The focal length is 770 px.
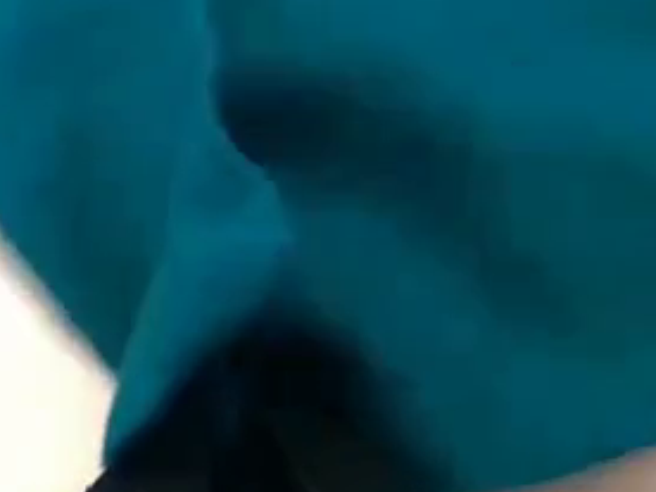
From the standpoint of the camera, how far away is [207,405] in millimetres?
97

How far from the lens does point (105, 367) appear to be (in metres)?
0.115

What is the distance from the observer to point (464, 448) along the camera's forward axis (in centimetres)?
10.3

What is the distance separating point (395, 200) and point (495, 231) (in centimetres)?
1.4

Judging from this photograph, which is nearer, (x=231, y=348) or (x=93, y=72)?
(x=231, y=348)

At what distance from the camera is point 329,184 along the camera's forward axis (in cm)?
11.4

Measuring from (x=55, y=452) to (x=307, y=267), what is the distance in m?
0.050

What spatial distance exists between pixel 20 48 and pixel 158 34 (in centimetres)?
2.4

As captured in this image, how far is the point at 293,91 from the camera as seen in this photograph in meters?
0.114

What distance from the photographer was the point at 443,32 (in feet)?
0.370

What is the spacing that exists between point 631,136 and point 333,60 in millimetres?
39

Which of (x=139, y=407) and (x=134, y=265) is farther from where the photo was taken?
(x=134, y=265)

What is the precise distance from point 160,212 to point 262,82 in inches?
0.97

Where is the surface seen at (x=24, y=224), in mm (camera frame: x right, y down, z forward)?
(-50, -4, 120)

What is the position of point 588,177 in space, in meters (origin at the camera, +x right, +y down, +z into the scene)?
(0.032, -0.008, 0.106)

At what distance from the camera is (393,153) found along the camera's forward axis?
0.113 meters

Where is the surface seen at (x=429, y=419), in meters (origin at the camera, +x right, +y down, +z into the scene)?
(0.013, 0.023, 0.104)

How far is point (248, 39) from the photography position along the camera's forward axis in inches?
4.64

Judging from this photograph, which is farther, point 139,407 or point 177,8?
point 177,8

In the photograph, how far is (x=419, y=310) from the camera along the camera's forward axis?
4.26 inches
